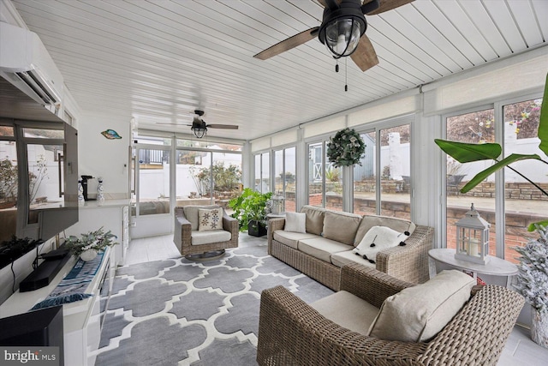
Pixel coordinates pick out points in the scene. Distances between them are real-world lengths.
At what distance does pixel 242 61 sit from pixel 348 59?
106 cm

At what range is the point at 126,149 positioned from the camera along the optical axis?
14.0 feet

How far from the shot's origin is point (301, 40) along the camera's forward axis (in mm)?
1555

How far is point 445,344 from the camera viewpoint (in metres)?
0.79

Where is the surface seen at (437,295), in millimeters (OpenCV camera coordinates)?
(722, 496, 1000)

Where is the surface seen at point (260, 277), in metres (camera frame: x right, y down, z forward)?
(-0.18, 1.30, 3.11)

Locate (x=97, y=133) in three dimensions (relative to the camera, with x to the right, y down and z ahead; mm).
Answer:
(-3166, -889, 4047)

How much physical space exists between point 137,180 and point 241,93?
3.66m

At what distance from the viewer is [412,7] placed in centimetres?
156

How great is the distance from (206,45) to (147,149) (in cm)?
421

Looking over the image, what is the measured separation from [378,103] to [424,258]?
2229mm

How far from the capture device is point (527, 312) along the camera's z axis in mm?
2092

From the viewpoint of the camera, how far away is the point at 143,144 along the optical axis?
5.34m

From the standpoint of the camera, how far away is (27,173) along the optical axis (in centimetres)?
120

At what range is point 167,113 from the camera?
13.3 feet

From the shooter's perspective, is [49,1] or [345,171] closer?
[49,1]

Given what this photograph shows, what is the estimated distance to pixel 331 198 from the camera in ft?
14.1

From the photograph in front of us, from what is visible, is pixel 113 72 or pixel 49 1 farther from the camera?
pixel 113 72

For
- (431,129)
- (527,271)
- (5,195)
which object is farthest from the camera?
(431,129)

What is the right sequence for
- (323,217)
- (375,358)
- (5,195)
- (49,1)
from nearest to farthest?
(375,358) < (5,195) < (49,1) < (323,217)

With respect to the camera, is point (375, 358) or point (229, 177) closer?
point (375, 358)

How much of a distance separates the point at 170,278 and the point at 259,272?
3.94ft

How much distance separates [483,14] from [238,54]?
6.39ft
